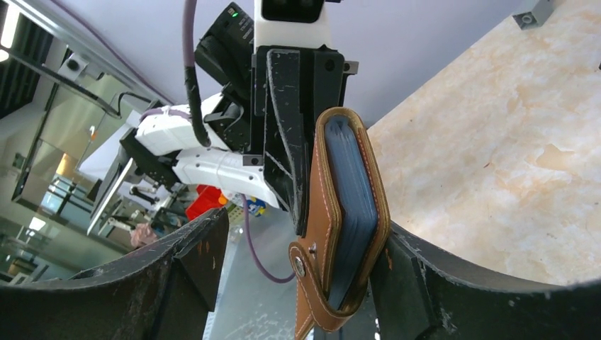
Would you say the card holder at <334, 254> is left or right of the gripper? -> For alignment with the card holder at <334, 254>, the direction of travel is right.
